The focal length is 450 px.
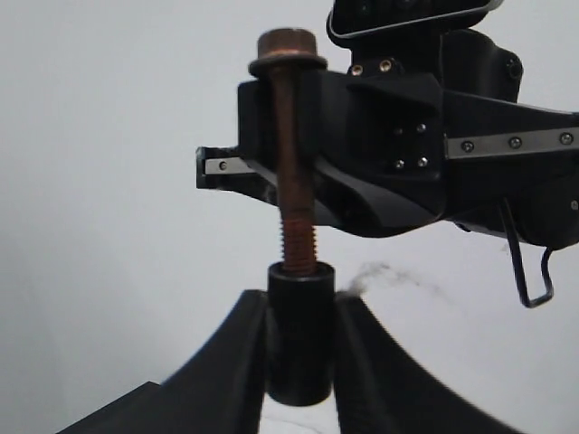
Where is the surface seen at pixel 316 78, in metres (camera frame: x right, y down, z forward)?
(0.007, -0.030, 0.114)

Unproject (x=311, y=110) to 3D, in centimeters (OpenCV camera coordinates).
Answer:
(0.5, -2.2, 11.3)

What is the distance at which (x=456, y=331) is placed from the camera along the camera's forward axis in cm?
61.5

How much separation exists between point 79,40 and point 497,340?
804 mm

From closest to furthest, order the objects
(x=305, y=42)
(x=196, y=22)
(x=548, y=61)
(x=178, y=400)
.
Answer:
(x=178, y=400) → (x=305, y=42) → (x=548, y=61) → (x=196, y=22)

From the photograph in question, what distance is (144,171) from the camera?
2.500 ft

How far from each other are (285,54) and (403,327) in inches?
23.52

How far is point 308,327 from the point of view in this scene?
0.354 ft

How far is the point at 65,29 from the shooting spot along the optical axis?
0.78 metres

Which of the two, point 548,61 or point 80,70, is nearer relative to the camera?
point 548,61

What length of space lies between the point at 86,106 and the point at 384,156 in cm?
76.2

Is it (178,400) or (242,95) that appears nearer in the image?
(178,400)

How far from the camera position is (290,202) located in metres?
0.12

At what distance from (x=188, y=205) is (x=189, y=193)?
0.066ft

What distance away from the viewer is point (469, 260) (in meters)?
0.60

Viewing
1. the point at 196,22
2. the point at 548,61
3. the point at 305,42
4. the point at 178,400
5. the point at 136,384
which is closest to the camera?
the point at 178,400

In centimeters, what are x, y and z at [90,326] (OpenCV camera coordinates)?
(-38.3, 24.9, 86.6)

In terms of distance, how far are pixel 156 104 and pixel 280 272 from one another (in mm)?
680

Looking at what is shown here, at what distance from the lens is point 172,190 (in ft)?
2.45

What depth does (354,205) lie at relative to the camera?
0.570 ft

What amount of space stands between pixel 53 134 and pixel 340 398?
86.1 centimetres

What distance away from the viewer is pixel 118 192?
2.584ft
